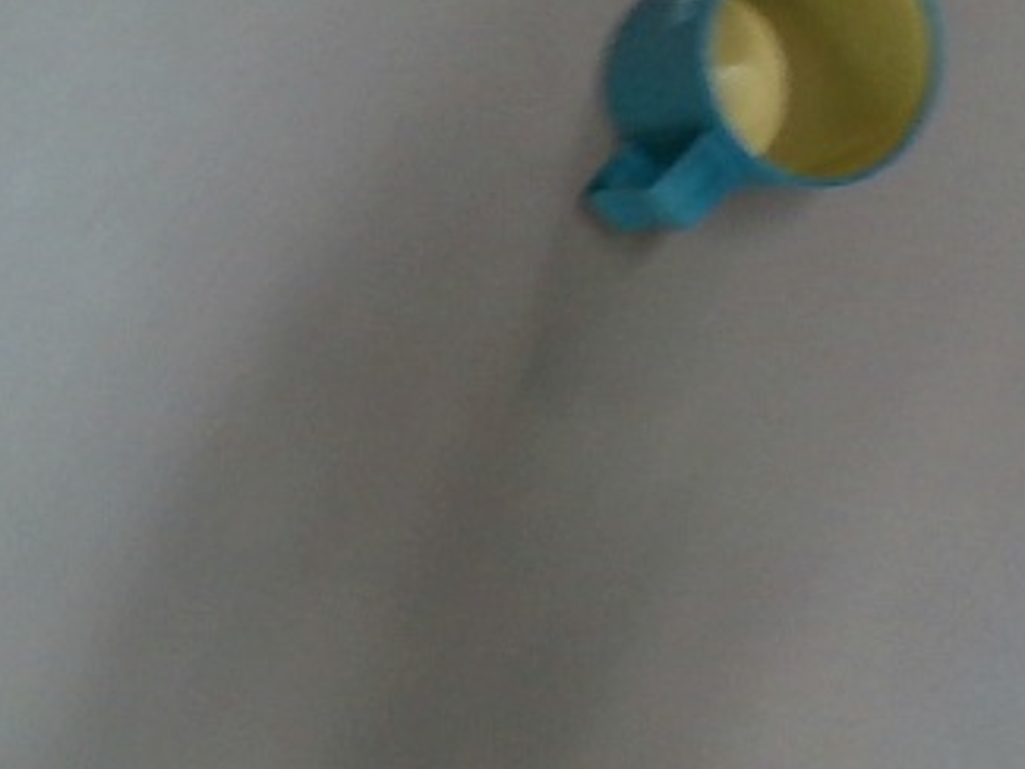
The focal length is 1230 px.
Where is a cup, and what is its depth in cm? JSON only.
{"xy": [780, 67], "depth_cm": 45.1}
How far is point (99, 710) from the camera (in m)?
0.404
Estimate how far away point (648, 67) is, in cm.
40.4
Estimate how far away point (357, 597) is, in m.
0.432
